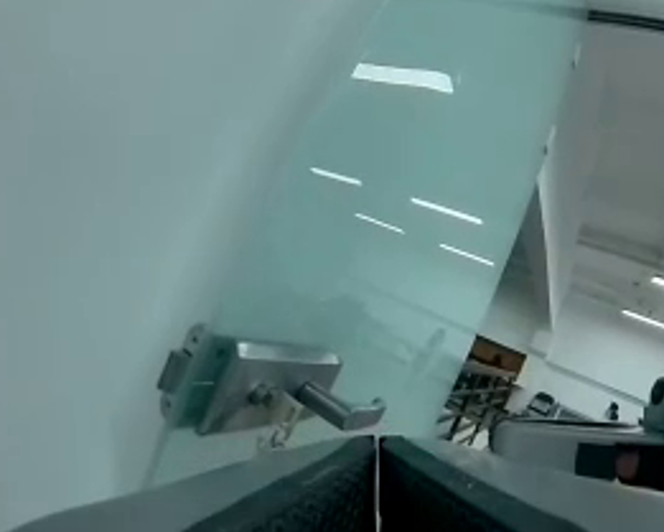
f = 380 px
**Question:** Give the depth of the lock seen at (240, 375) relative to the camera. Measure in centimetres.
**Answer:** 25.9

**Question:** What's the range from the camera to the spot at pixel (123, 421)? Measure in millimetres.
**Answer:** 362

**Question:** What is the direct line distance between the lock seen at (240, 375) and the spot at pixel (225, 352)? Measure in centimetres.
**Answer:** 2.0

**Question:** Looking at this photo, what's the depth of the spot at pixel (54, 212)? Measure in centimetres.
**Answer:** 26.3

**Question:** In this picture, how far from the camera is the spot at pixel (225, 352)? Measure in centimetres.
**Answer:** 26.4

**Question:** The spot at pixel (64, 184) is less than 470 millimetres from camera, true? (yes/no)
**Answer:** yes

